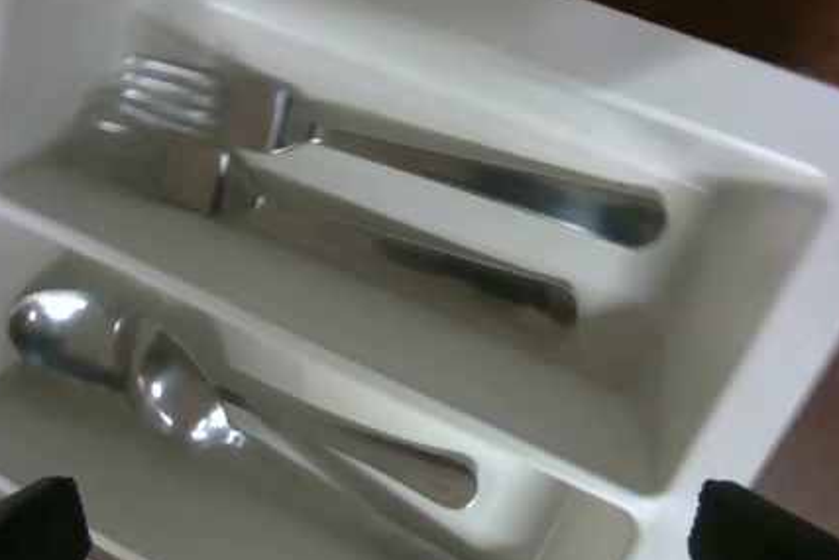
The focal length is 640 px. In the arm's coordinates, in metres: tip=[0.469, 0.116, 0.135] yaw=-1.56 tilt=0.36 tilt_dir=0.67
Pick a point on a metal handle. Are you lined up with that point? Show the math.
Metal handle: at (612, 211)
Going straight down, the gripper lands at: (469, 319)
Offset right in the picture ≈ 0.046 m
Offset up in the picture ≈ 0.040 m
Picture right, in the arm's axes = (cos(yaw), sin(yaw)) = (cos(-1.56), sin(-1.56)) = (0.011, -1.000)
Picture up, in the arm's axes = (-sin(yaw), cos(yaw)) = (1.000, 0.011)
Move = offset right × picture right + offset up × picture up = 0.046 × (0.011, -1.000) + 0.040 × (1.000, 0.011) = (0.041, -0.046) m
Goal = tip + move = (0.469, 0.116) + (0.041, -0.046) = (0.510, 0.070) m
Length of the move = √(0.041² + (-0.046)²) = 0.062 m
Lined up (within 0.02 m)? 0.062 ≥ 0.02, so no
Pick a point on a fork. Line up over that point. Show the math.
Fork: at (240, 109)
Going straight down, the gripper lands at: (469, 319)
Offset right in the picture ≈ -0.086 m
Offset up in the picture ≈ 0.075 m
Picture right, in the arm's axes = (cos(yaw), sin(yaw)) = (cos(-1.56), sin(-1.56)) = (0.011, -1.000)
Picture up, in the arm's axes = (-sin(yaw), cos(yaw)) = (1.000, 0.011)
Move = offset right × picture right + offset up × picture up = -0.086 × (0.011, -1.000) + 0.075 × (1.000, 0.011) = (0.074, 0.087) m
Goal = tip + move = (0.469, 0.116) + (0.074, 0.087) = (0.543, 0.203) m
Length of the move = √(0.074² + 0.087²) = 0.114 m
Lined up to begin with (within 0.02 m)? 0.114 ≥ 0.02, so no
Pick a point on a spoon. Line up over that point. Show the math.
Spoon: at (114, 348)
Going straight down, the gripper lands at: (469, 319)
Offset right in the picture ≈ -0.144 m
Offset up in the picture ≈ -0.020 m
Picture right, in the arm's axes = (cos(yaw), sin(yaw)) = (cos(-1.56), sin(-1.56)) = (0.011, -1.000)
Picture up, in the arm's axes = (-sin(yaw), cos(yaw)) = (1.000, 0.011)
Move = offset right × picture right + offset up × picture up = -0.144 × (0.011, -1.000) + (-0.020) × (1.000, 0.011) = (-0.022, 0.144) m
Goal = tip + move = (0.469, 0.116) + (-0.022, 0.144) = (0.447, 0.260) m
Length of the move = √((-0.022)² + 0.144²) = 0.146 m
Lined up to begin with (within 0.02 m)? 0.146 ≥ 0.02, so no
